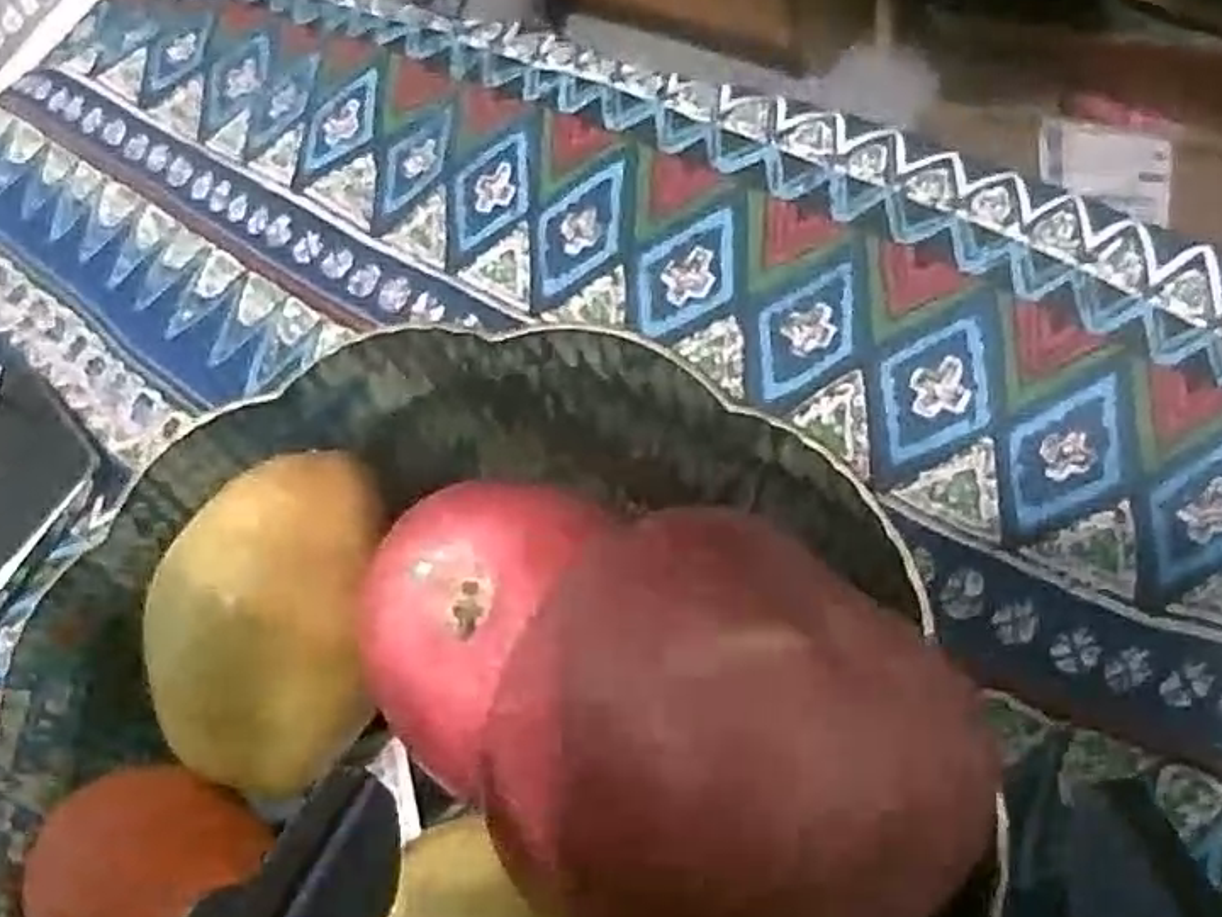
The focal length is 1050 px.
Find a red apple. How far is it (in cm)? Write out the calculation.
Position in the image: (476, 559)
Edges: (391, 728), (525, 484)
Apparent span = √((525 - 391)² + (728 - 484)²) = 278 px
Real span ≈ 5.6 cm
Depth = focal length × real span / apparent span = 1050 × 5.6 / 278 = 21.2 cm
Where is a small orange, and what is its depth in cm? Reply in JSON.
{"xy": [145, 843], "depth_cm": 19.4}
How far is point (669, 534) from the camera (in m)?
0.143
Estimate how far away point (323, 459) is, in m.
0.228
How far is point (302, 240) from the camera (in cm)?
31.4
